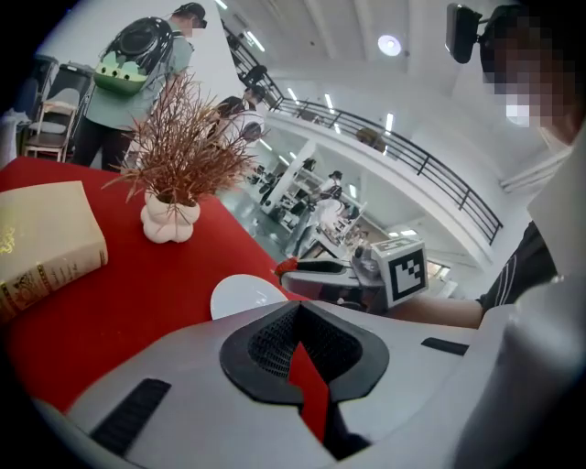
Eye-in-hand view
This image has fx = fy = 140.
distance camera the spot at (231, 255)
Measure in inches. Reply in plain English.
Looks like 11.6 inches.
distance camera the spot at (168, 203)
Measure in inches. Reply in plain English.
Looks like 6.2 inches.
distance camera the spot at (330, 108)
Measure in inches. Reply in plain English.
Looks like 123.1 inches.
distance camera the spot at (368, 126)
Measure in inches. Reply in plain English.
Looks like 111.6 inches.
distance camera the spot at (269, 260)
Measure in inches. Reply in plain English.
Looks like 14.9 inches.
